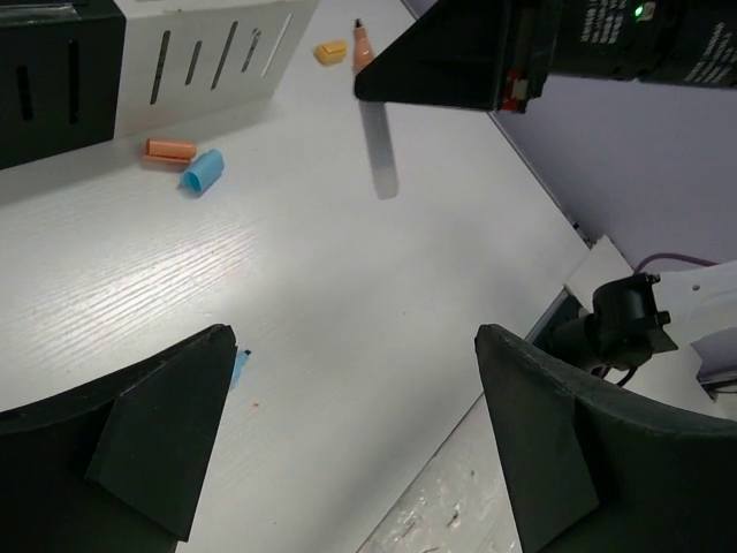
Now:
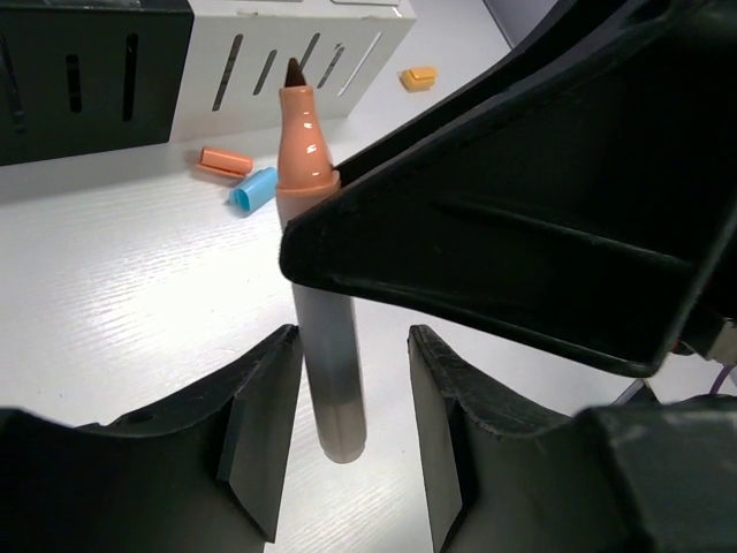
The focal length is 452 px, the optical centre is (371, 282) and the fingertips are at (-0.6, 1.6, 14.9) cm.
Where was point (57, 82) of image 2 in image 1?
[9, 93]
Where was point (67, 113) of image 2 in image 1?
[19, 121]
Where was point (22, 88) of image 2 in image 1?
out of view
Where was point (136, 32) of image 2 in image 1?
[76, 40]
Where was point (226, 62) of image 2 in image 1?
[158, 58]
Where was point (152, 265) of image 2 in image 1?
[123, 251]
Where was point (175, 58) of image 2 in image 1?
[113, 59]
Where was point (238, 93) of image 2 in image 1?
[172, 85]
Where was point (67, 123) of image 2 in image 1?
[19, 132]
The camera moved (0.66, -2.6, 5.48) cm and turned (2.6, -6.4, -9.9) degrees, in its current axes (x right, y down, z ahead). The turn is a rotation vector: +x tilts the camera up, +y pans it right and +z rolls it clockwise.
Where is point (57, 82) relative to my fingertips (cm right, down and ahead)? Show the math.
Same point in image 1: (9, 93)
Lens distortion: small
Corrected for the turn = (9, 93) rotated by (-2.6, 6.4, 9.9) degrees = (123, 80)
Shift in x = 123 - 57 = 66 px
Pixels from centre = 123 - 371 = -248 px
Depth = (focal length · move right - pixels from centre · move ahead) / shift = (452 · 0.66 - (-248) · 5.48) / 66 = (298.32 - (-1359.04)) / 66 = 1657.36 / 66 = 25.1 cm
Right of the camera ≈ -17.7 cm
Down from the camera ≈ -11.3 cm
Offset = (right, down, depth) - fingertips = (-17.7, -11.3, 25.1) - (-0.6, 1.6, 14.9) = (-17.1, -12.9, 10.2) cm
Would closing now pinch that exact spot? no
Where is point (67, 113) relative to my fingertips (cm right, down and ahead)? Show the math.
Same point in image 1: (19, 121)
Lens distortion: small
Corrected for the turn = (19, 121) rotated by (-2.6, 6.4, 9.9) degrees = (126, 106)
Shift in x = 126 - 67 = 59 px
Pixels from centre = 126 - 371 = -245 px
Depth = (focal length · move right - pixels from centre · move ahead) / shift = (452 · 0.66 - (-245) · 5.48) / 59 = (298.32 - (-1342.6)) / 59 = 1640.92 / 59 = 27.8 cm
Right of the camera ≈ -19.0 cm
Down from the camera ≈ -10.6 cm
Offset = (right, down, depth) - fingertips = (-19.0, -10.6, 27.8) - (-0.6, 1.6, 14.9) = (-18.4, -12.2, 12.9) cm
Would closing now pinch that exact spot? no
